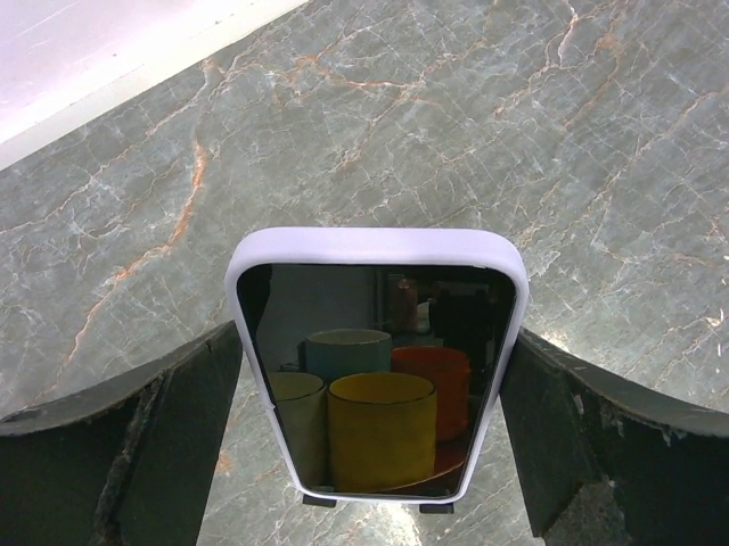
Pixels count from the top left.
<question>Could you tell me how far apart pixel (x=154, y=35) and pixel (x=678, y=374) really are? Round it.</question>
<answer>I'd say 43 centimetres.</answer>
<question>Depth to the phone located at (x=376, y=364), please. Round it.</question>
<answer>Approximately 13 centimetres.</answer>
<question>Distance of the phone located at (x=376, y=364) relative to pixel (x=300, y=453)? Round it.</question>
<answer>Roughly 7 centimetres.</answer>
<question>Check if pixel (x=560, y=38) is closer to camera than pixel (x=300, y=453). Write 1 for yes and 0 for no.</question>
<answer>0</answer>
<question>Camera-to-pixel (x=567, y=65) range? Round it.</question>
<answer>Maybe 30 centimetres.</answer>
